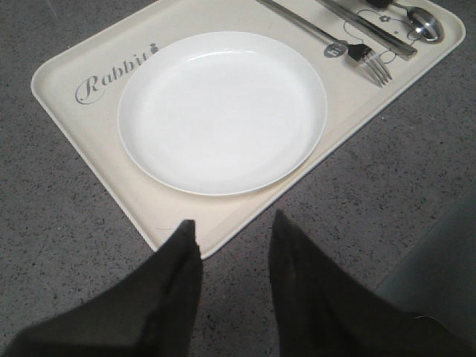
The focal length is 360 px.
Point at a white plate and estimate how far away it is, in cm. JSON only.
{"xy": [222, 113], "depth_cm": 34.0}
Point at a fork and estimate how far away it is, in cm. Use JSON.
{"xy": [367, 59], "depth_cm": 34.8}
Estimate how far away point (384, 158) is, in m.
0.310
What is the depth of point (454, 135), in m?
0.318
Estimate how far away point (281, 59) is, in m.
0.358
